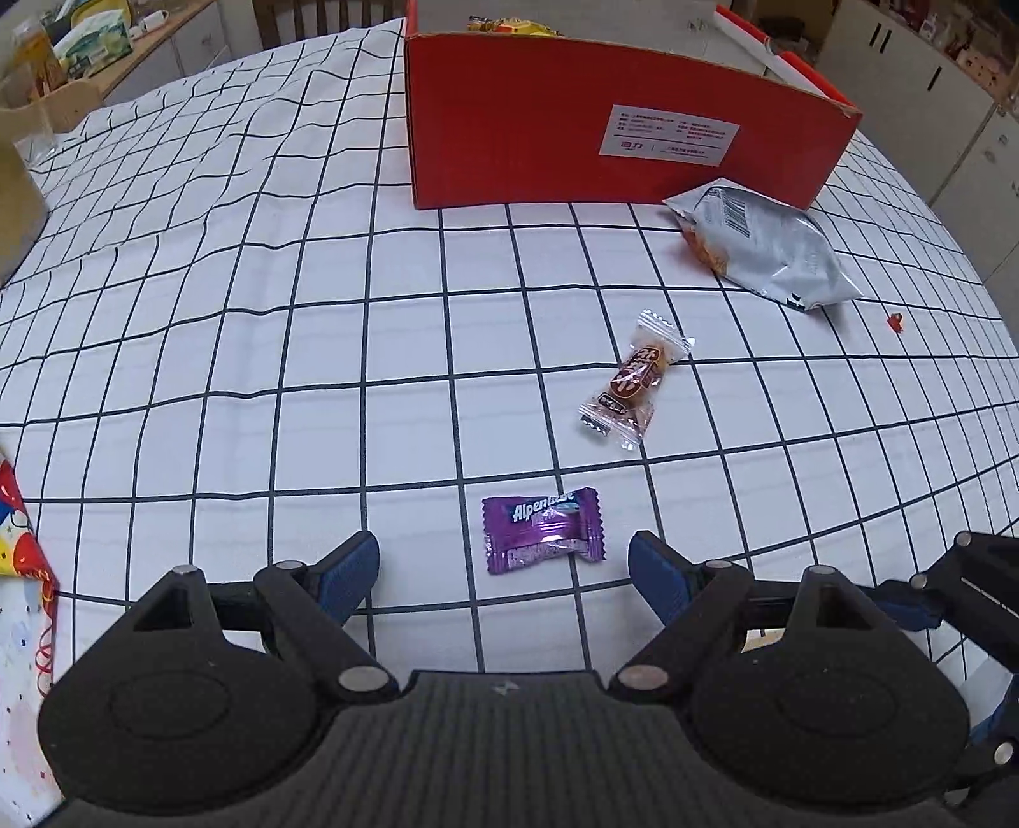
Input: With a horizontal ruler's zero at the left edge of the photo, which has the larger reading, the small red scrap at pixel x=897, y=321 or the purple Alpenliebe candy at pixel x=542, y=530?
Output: the small red scrap
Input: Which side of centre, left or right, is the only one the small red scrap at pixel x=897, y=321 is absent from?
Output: left
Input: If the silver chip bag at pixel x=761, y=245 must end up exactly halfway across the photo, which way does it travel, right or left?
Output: left
